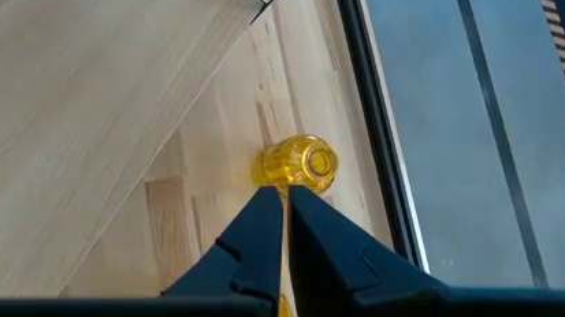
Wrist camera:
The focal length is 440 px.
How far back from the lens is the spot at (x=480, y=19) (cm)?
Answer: 197.4 cm
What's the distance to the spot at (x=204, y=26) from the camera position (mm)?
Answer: 318 mm
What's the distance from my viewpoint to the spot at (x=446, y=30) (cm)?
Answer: 187.4 cm
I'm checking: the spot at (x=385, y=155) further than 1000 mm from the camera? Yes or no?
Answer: no
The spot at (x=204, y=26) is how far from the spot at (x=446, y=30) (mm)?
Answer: 1774 mm
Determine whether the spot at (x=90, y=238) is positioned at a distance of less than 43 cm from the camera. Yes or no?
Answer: yes
